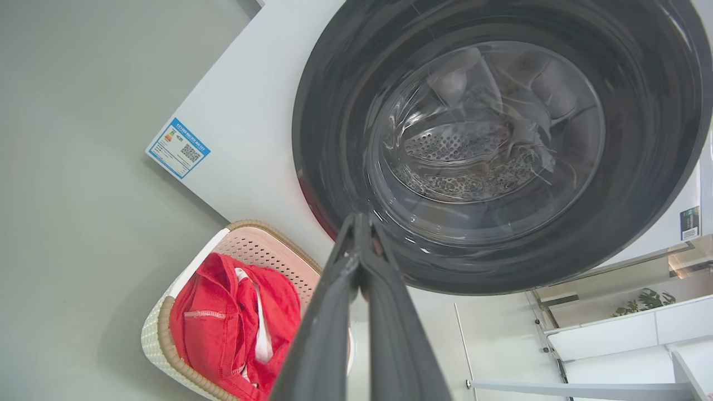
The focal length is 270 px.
Measured from the camera, is point (298, 235) farther than point (441, 52)?
yes
Measured from the camera, is the laundry basket at (253, 247) farther than point (262, 111)?
yes
Checking: how far is point (459, 165) from my camera right now?
~16.3 inches
Next, the distance between point (234, 183) and the laundry basket at (253, 247).
~4.6 inches
Can you tell how far point (477, 246) is from the camera?
~18.1 inches
Compute the depth of point (234, 183) in camera coordinates.
~18.5 inches
